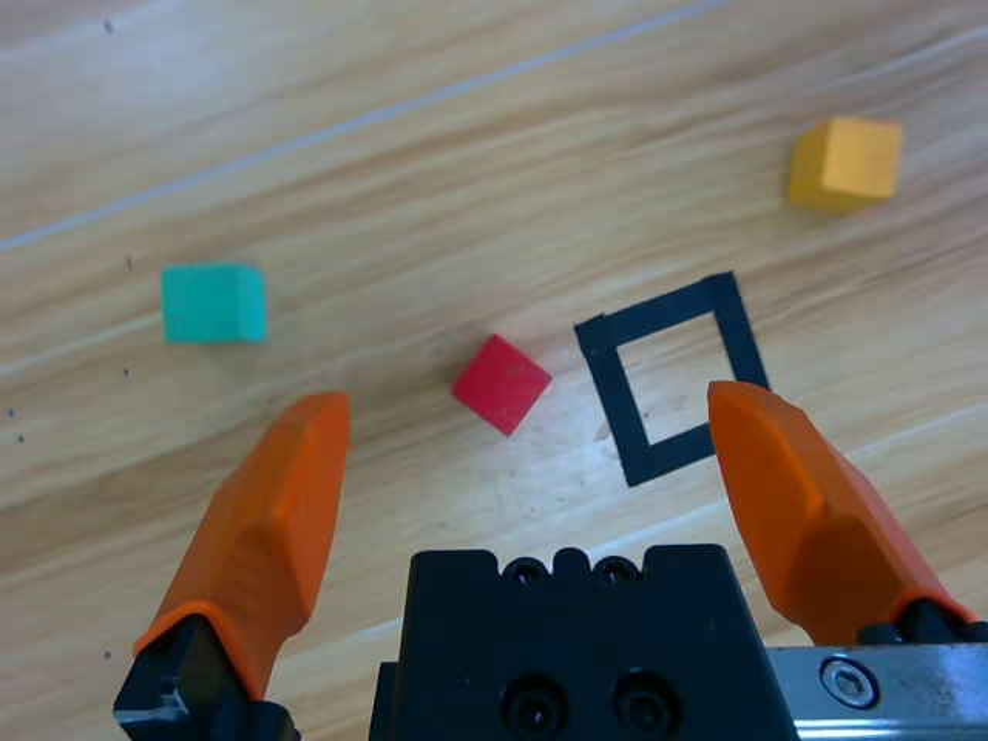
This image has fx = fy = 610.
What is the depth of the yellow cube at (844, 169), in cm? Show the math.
Actual size ≈ 5.0 cm
Opposite edges: (840, 211), (851, 119)
Apparent size = √((851 - 840)² + (211 - 119)²) = 93 px
Depth = focal length · actual size / apparent size = 610 · 5.0 / 93 = 32.8 cm
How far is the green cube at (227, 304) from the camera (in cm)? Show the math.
Actual size ≈ 5.2 cm
Opposite edges: (162, 304), (264, 304)
Apparent size = 264 - 162 = 102 px
Depth = focal length · actual size / apparent size = 610 · 5.2 / 102 = 31.1 cm
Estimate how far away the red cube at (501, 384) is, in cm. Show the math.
Actual size ≈ 4.0 cm
Opposite edges: (471, 362), (531, 407)
Apparent size = √((531 - 471)² + (407 - 362)²) = 75 px
Depth = focal length · actual size / apparent size = 610 · 4.0 / 75 = 32.5 cm
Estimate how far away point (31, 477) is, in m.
0.351
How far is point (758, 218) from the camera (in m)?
0.363
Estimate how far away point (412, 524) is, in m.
0.361
